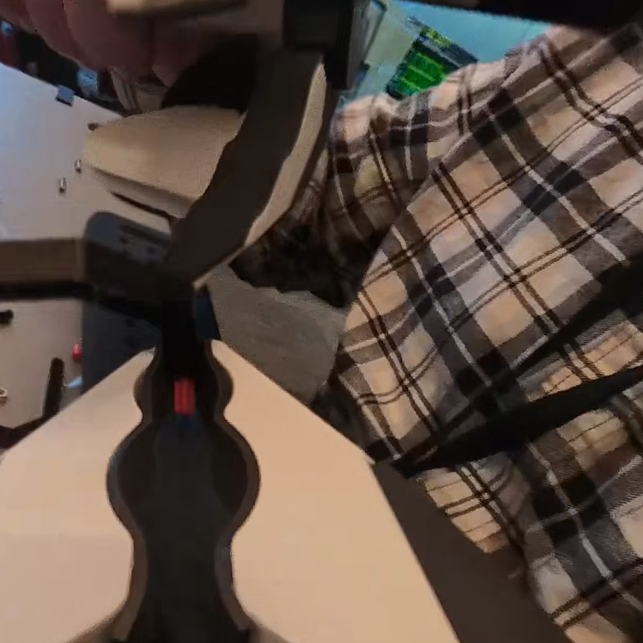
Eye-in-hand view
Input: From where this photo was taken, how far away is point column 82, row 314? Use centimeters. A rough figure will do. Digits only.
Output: 38
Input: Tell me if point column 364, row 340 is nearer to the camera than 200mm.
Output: no
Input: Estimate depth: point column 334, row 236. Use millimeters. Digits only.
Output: 434
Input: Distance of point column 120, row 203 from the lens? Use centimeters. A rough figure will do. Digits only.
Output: 54
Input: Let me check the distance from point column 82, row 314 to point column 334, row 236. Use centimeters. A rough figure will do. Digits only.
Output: 18
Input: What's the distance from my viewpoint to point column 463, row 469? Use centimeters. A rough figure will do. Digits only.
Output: 29
